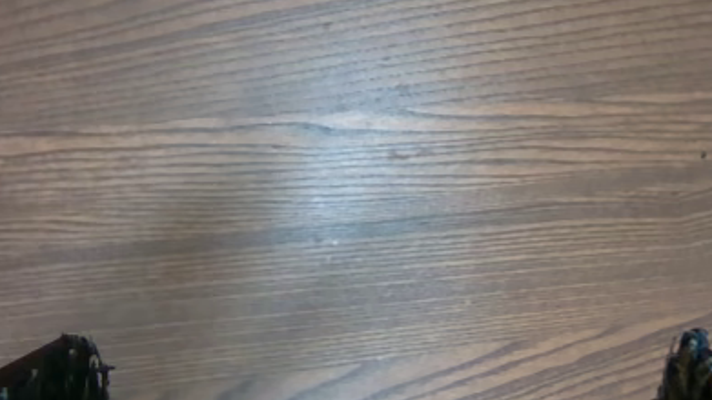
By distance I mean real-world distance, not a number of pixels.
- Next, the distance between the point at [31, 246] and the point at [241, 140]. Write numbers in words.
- fourteen centimetres
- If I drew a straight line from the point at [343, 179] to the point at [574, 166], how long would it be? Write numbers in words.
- sixteen centimetres
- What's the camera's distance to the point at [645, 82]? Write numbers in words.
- forty-two centimetres
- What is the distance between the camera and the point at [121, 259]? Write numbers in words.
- thirty-seven centimetres
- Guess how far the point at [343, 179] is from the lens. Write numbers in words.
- thirty-nine centimetres
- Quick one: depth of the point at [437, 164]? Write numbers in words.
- forty centimetres
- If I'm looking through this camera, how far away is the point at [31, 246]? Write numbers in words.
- thirty-six centimetres
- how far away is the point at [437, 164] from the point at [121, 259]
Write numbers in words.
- twenty-one centimetres
